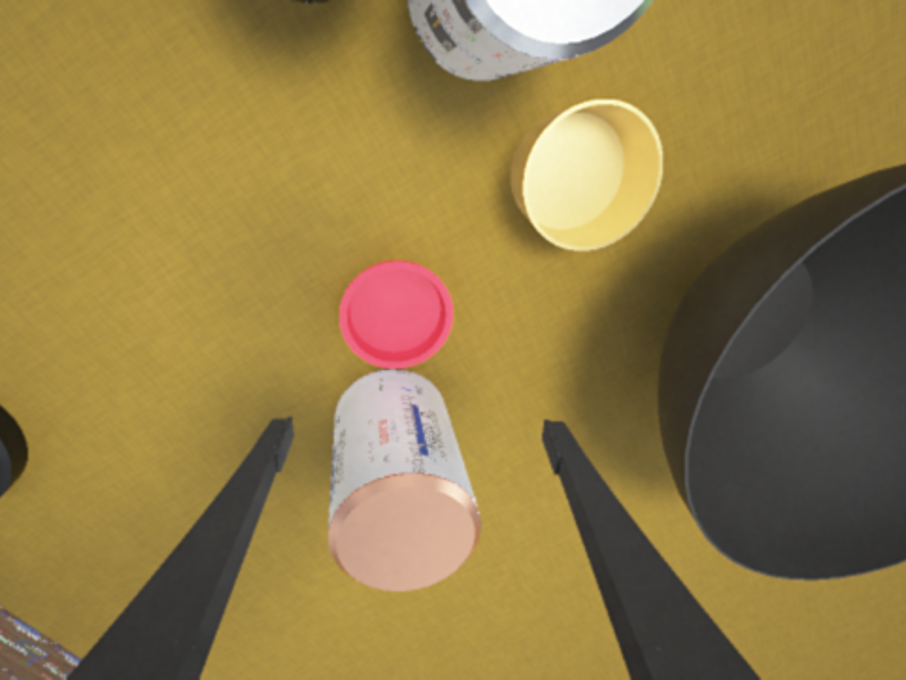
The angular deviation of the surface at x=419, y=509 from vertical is 90 degrees.
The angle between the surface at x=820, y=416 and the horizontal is 53 degrees.
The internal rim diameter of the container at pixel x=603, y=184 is 2.7 inches.
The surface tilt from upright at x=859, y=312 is 41 degrees.
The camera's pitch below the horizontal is 63 degrees.
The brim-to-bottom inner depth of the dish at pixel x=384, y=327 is 0.4 inches.
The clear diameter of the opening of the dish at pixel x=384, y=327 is 2.3 inches.
